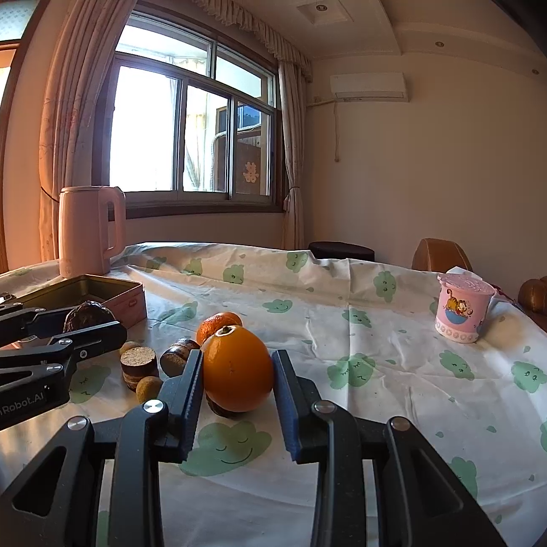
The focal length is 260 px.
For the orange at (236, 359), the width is 3.0 centimetres.
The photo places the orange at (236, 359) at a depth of 10.3 centimetres.
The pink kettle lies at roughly 51.3 centimetres from the camera.
